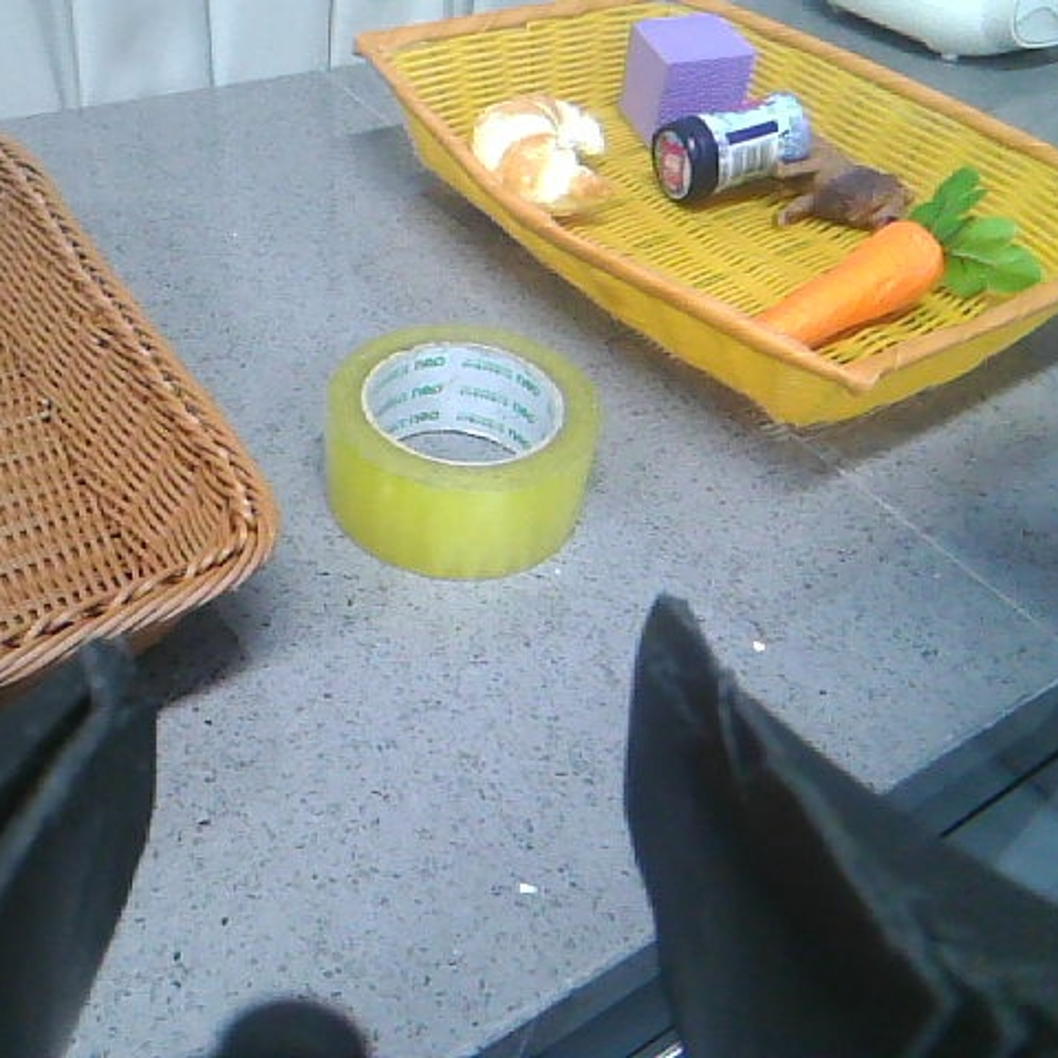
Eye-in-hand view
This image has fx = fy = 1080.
Suppose a toy car drives from the toy carrot straight to the photo's left side. Does it have to cross the middle of the photo? Answer: yes
Suppose the toy carrot stays put and the purple block at (686, 60) is blown away from it. Would the purple block at (686, 60) drift to the right in the photo? Answer: no
Is the pixel column number of the small bottle at (706, 153) higher than that of the image's centre column? Answer: yes
